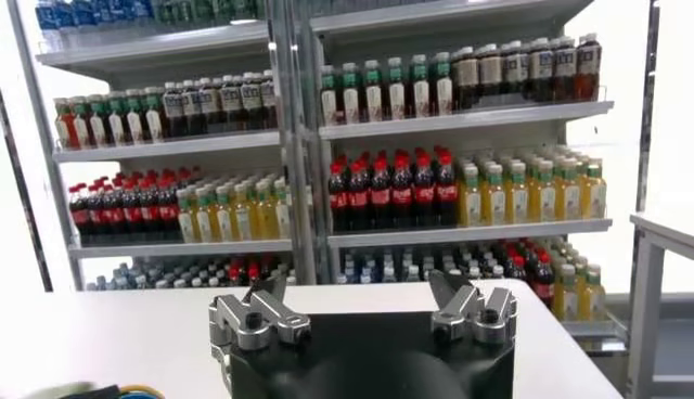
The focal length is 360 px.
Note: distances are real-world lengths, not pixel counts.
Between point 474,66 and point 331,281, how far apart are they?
81.9cm

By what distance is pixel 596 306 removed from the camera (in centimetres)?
111.3

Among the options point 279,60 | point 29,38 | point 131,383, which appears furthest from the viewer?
point 29,38

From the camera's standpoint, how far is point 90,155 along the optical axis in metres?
1.278

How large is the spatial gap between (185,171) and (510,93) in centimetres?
119.8

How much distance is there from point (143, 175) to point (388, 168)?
1.132 metres

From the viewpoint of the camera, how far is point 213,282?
4.253 ft

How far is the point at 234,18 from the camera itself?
1193 millimetres

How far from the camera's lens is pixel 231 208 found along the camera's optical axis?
1253mm

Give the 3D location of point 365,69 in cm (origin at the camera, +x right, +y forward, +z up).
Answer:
(4.8, 114.8, 42.8)

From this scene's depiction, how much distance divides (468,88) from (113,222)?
132.4 centimetres

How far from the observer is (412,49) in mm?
1365

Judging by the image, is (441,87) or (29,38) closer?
(441,87)

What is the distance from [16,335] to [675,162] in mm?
2094

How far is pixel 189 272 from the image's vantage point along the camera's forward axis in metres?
1.423

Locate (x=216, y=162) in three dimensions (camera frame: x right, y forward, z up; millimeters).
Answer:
(-579, 1543, 180)

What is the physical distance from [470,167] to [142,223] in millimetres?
1163

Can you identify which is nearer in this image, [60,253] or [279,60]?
[279,60]

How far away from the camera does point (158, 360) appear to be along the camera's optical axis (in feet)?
1.623

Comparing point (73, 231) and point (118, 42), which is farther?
point (73, 231)

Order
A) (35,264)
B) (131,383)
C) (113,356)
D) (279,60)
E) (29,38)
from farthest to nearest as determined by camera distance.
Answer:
(35,264), (29,38), (279,60), (113,356), (131,383)

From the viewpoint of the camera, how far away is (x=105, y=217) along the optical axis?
4.289 ft

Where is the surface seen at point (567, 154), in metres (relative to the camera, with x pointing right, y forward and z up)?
(0.719, 1.185, 0.164)
